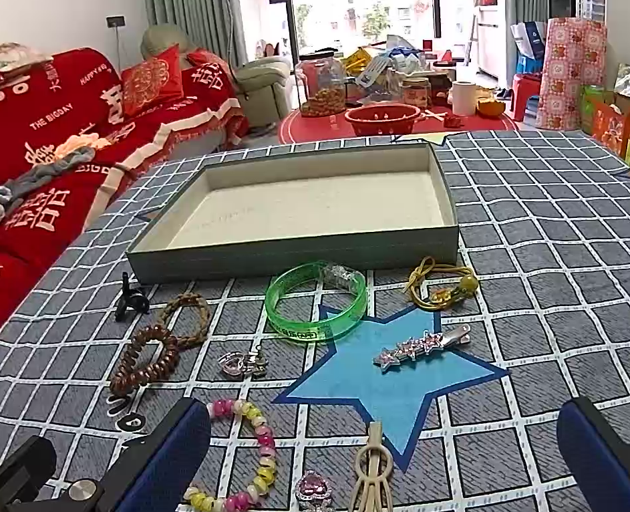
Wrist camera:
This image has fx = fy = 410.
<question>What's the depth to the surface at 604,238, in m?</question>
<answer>0.311 m</answer>
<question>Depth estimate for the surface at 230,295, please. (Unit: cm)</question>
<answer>32.7 cm</answer>
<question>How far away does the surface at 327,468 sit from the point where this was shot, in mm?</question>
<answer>188 mm</answer>
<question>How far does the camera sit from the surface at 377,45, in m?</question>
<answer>1.666 m</answer>
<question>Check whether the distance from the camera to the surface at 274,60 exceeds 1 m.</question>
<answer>yep</answer>
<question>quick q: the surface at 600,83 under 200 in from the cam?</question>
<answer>yep</answer>
